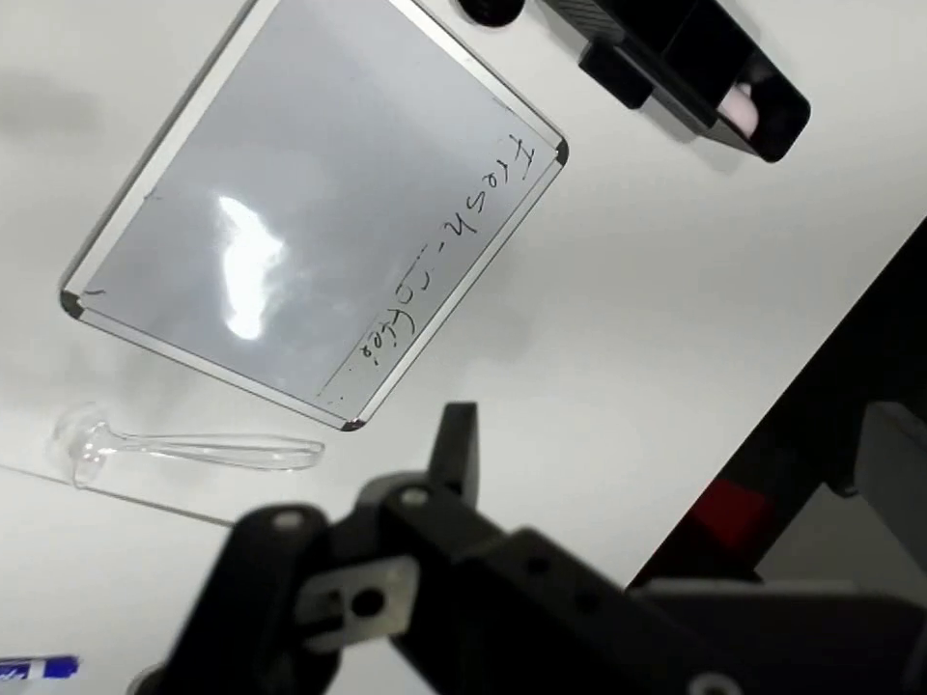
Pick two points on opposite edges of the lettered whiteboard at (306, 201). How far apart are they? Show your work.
True span ≈ 28.2 cm
Endpoints: (176, 113), (457, 304)
Span in pixels = √((457 - 176)² + (304 - 113)²) = 340 px
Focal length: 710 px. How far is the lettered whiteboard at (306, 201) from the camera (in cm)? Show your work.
Distance = focal length · true span / span in pixels = 710 · 28.2 / 340 = 58.9 cm
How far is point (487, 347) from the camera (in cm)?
73.2
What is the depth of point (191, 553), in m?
0.713
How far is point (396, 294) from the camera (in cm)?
65.9
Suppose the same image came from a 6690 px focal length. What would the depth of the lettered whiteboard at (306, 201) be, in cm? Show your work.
Distance = focal length · true span / span in pixels = 6690 · 28.2 / 340 = 554.9 cm
